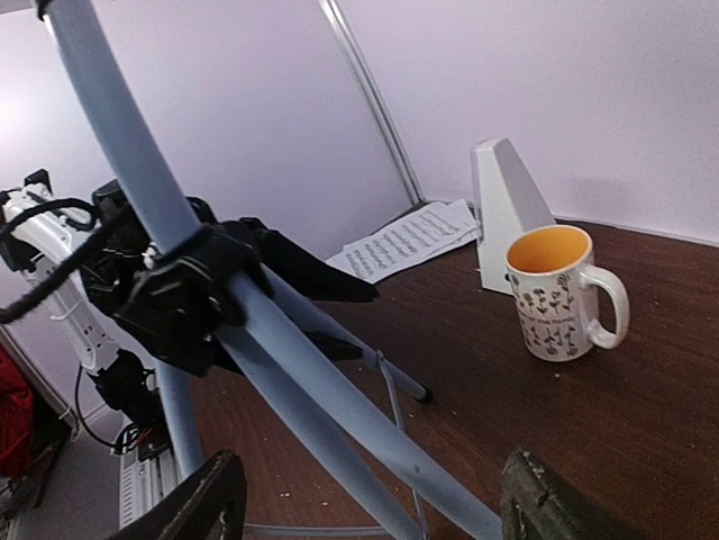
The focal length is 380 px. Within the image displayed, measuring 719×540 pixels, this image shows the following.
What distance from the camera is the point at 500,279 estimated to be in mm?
489

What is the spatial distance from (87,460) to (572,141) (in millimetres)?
1030

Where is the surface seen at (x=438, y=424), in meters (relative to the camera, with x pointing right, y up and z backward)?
(0.075, -0.161, -0.364)

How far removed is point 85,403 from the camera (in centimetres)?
67.0

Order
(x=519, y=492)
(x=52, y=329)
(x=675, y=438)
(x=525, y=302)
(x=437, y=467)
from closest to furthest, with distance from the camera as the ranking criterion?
(x=519, y=492) → (x=437, y=467) → (x=675, y=438) → (x=525, y=302) → (x=52, y=329)

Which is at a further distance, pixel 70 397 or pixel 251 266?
pixel 70 397

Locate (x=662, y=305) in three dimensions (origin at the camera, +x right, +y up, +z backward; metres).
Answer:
(0.338, -0.043, -0.341)

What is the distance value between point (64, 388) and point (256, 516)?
638mm

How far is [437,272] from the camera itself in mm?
616

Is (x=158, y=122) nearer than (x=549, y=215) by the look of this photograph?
No

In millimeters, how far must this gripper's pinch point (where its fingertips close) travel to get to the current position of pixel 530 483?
42

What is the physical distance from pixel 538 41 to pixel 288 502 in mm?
688

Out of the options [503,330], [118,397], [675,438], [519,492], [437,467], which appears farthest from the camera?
[118,397]

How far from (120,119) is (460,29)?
64.0cm

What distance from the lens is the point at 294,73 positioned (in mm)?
776

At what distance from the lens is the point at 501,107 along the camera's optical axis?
0.601 m

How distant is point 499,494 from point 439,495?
203 mm

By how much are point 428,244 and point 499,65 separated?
35.1 cm

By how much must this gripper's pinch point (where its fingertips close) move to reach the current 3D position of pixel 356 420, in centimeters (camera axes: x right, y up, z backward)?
(-0.4, 0.3, -2.9)

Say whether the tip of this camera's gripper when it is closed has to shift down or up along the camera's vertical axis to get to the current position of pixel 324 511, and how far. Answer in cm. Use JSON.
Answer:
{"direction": "down", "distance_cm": 18.5}

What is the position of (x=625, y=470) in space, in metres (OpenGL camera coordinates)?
(0.210, -0.164, -0.228)

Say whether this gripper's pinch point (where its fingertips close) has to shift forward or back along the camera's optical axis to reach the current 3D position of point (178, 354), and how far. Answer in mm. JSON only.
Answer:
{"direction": "forward", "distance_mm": 33}

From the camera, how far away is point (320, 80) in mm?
809

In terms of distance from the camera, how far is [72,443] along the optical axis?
0.599 metres

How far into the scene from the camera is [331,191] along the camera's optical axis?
0.878 metres

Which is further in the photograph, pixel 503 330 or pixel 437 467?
pixel 503 330

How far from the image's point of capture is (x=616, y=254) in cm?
45.1
